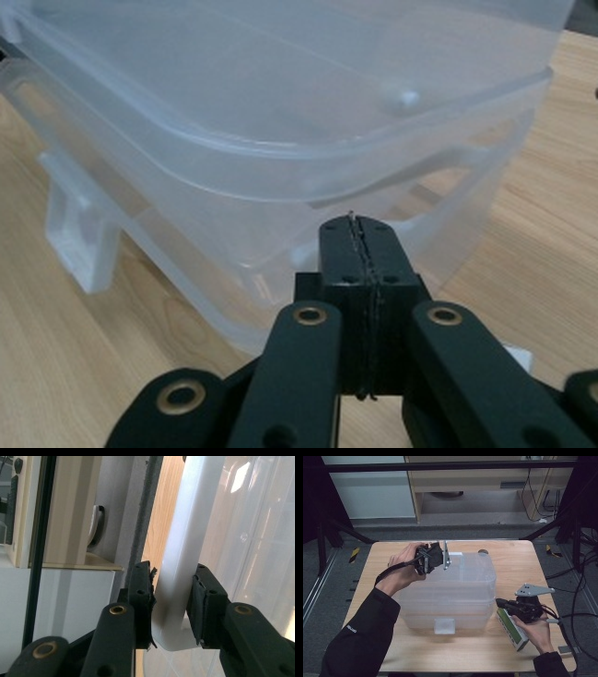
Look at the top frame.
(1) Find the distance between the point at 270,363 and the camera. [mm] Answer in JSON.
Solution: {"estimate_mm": 61}
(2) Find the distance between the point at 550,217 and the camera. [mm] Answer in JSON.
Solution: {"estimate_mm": 267}
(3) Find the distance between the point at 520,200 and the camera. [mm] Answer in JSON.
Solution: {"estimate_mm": 280}
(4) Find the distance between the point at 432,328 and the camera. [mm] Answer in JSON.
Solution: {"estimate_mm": 68}
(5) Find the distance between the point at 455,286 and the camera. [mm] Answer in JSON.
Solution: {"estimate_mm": 246}
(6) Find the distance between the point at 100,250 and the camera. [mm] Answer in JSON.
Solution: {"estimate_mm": 211}
